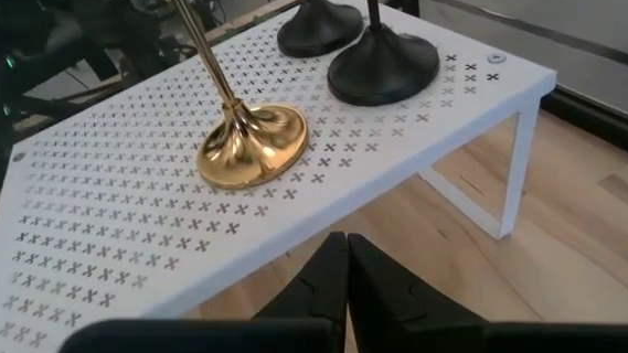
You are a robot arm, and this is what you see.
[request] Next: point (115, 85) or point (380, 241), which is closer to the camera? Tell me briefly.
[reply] Should be point (380, 241).
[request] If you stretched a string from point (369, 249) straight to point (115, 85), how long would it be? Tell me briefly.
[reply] Around 28.0 in, point to point.
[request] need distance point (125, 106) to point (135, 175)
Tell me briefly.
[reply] About 3.8 in apart.
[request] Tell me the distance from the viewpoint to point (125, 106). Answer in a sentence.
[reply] I'd estimate 11.2 in.
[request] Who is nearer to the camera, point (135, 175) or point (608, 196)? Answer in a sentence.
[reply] I'd say point (135, 175).
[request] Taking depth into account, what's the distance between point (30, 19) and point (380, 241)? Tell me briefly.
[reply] Around 21.0 in.
